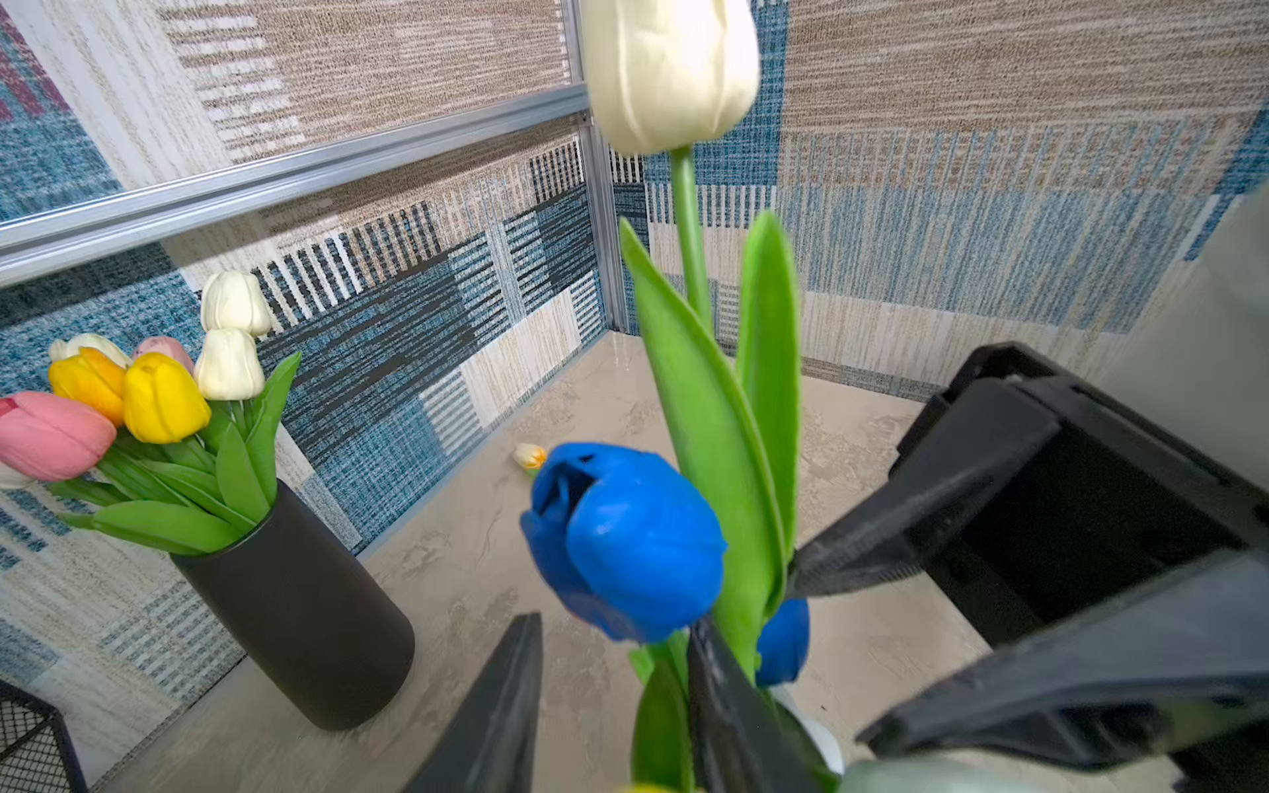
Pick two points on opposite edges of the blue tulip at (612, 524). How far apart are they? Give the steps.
Actual span ≈ 3.9 cm
Edges: (554, 449), (690, 624)
Span in pixels = √((690 - 554)² + (624 - 449)²) = 222 px
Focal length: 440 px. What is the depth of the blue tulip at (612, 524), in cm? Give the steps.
Depth = focal length · actual span / span in pixels = 440 · 3.9 / 222 = 7.7 cm
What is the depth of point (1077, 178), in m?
0.457
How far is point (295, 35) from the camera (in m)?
0.395
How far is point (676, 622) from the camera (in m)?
0.080
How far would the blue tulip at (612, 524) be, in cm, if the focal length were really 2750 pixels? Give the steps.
Depth = focal length · actual span / span in pixels = 2750 · 3.9 / 222 = 48.3 cm
